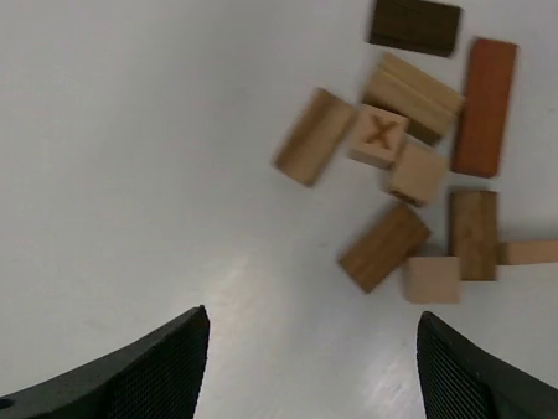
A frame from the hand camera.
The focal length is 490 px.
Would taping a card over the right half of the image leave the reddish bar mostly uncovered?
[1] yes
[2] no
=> [2] no
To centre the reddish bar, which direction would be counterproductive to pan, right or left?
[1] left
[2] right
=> [1] left
